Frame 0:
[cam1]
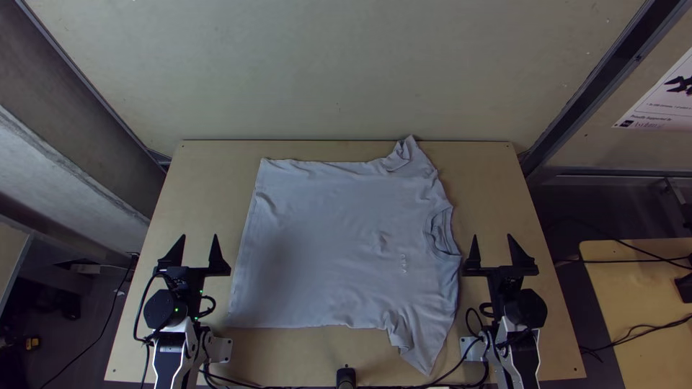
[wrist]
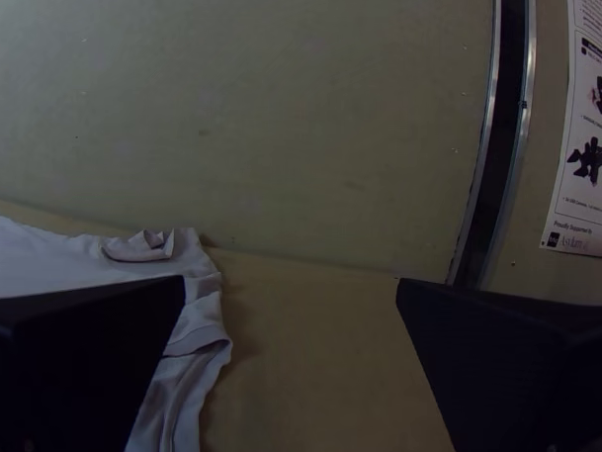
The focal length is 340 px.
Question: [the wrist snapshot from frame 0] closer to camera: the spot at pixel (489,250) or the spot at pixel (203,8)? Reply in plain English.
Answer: the spot at pixel (203,8)

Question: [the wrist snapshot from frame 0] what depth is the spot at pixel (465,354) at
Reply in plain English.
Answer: 7.1 cm.

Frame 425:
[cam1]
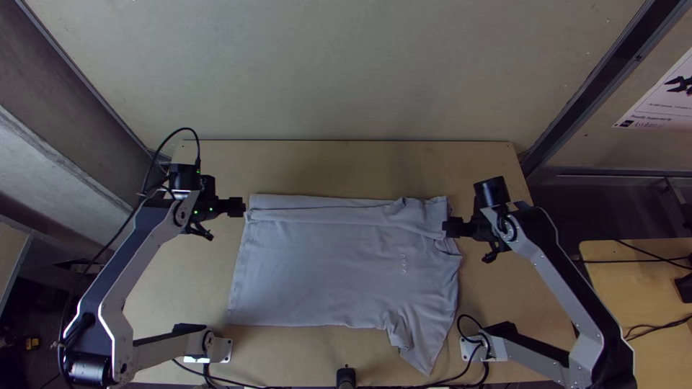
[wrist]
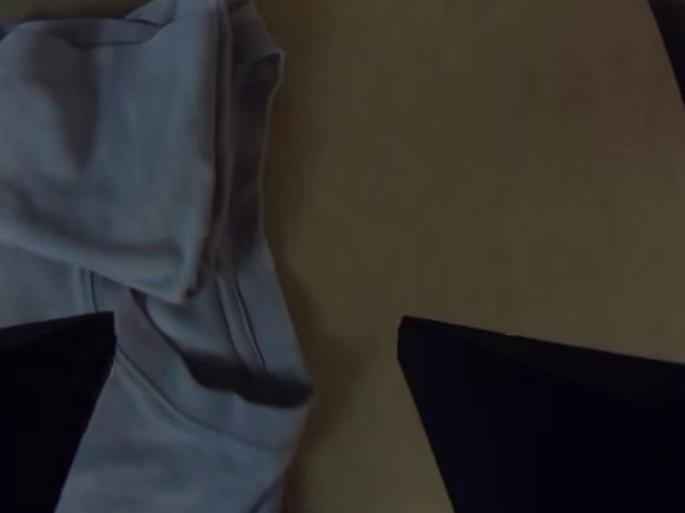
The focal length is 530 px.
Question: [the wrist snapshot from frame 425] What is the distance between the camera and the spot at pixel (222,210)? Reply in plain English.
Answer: I'd say 22.2 cm.

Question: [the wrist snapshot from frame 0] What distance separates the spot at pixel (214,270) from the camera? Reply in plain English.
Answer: I'd say 45.4 cm.

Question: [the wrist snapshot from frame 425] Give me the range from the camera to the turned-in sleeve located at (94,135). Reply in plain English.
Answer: Roughly 20.3 cm.

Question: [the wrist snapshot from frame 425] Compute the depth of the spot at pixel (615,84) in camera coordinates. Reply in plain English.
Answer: The camera is 28.7 cm from the spot at pixel (615,84).

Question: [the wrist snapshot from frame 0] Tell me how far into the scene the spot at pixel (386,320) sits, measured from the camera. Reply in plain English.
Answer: 42.1 cm from the camera.

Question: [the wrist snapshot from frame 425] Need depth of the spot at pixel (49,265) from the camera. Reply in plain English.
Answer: Approximately 22.2 cm.

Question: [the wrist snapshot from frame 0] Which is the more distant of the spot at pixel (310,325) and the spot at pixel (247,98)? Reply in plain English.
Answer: Looks like the spot at pixel (247,98).

